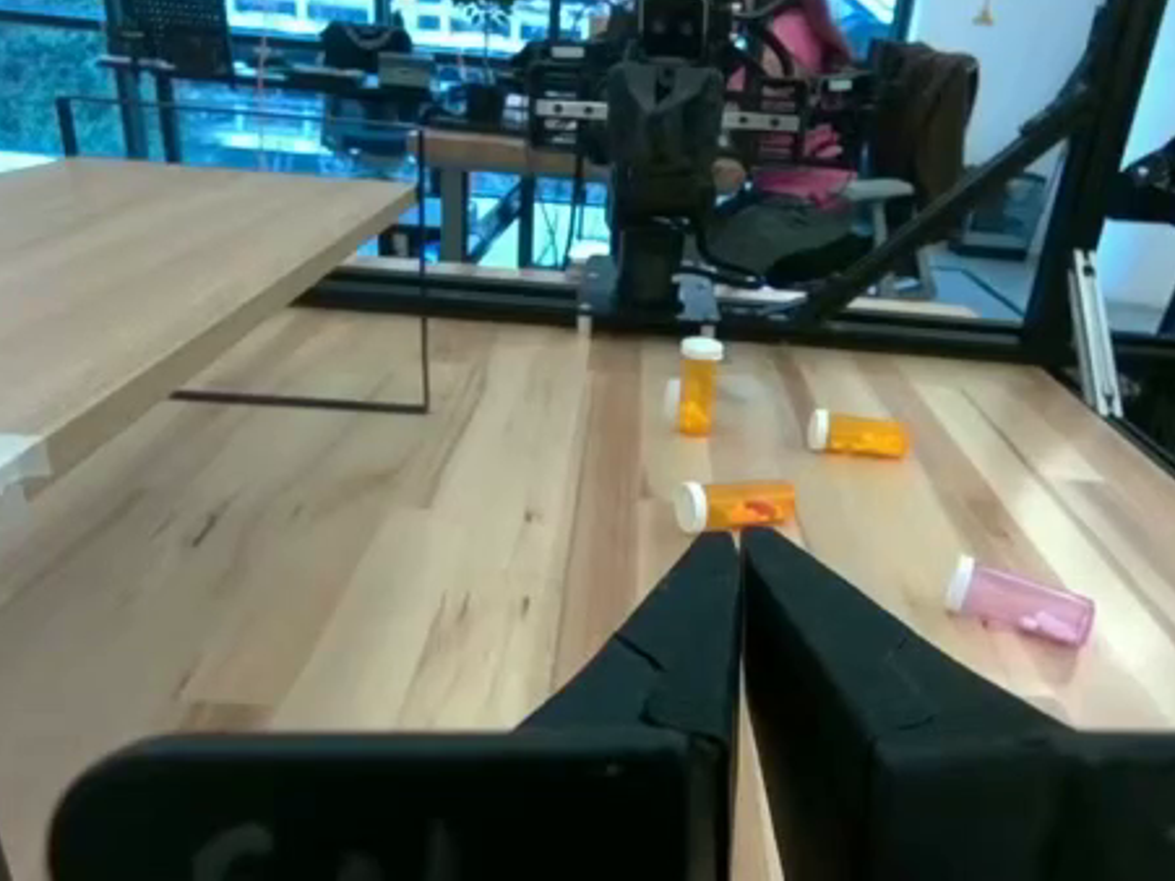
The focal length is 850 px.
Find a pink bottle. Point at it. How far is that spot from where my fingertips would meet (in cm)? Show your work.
Where the fingertips would meet: pixel (735, 567), depth ≈ 11.0 cm
Pink bottle: pixel (993, 595), depth ≈ 40.2 cm
Ahead = object depth - fingertip depth = 40.2 - 11.0 = 29.2 cm
Right of the fingertips ≈ 15.1 cm
Down from the fingertips ≈ 6.5 cm
Total distance = sqrt(ahead^2 + right^2 + down^2) = sqrt(29.2^2 + 15.1^2 + 6.5^2) = 33.5 cm
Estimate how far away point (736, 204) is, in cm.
75.2
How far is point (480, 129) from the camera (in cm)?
212.0
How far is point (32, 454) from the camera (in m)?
0.18
